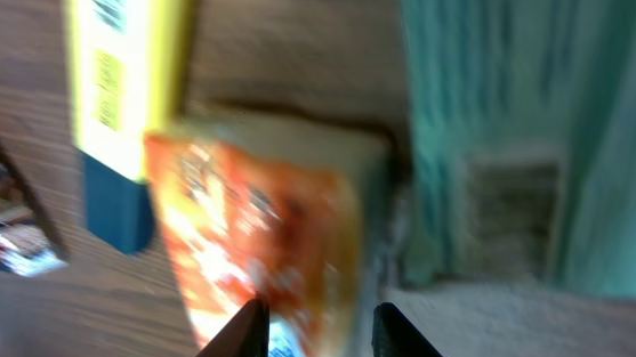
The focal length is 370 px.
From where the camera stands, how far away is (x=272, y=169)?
72 mm

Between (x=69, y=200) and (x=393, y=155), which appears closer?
(x=393, y=155)

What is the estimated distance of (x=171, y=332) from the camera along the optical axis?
17.0 centimetres

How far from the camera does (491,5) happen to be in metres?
0.04

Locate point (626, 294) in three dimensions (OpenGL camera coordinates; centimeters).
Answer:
(5.1, -1.9, -5.9)

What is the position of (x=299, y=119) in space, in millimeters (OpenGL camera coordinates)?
(-4, 14, -90)

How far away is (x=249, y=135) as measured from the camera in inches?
3.13

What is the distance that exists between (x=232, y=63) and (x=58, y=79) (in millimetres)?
70

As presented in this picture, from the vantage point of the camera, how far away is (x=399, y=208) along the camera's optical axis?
0.09 meters

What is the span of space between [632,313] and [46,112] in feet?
0.60

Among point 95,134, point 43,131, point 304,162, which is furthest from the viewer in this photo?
point 43,131

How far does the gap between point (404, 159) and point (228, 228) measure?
42mm

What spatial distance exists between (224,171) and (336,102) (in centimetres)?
3.0

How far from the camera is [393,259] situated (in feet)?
0.32

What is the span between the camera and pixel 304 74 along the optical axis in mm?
85

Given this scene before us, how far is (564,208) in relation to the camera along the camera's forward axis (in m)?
0.06

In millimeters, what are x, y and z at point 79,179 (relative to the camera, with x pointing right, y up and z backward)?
(-92, 0, -144)

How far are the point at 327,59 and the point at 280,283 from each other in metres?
0.05

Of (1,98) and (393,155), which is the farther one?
(1,98)

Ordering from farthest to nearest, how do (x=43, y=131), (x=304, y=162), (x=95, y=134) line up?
(x=43, y=131) → (x=95, y=134) → (x=304, y=162)

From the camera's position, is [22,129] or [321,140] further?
[22,129]

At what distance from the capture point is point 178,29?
8.6cm

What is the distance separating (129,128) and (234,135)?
0.03 meters
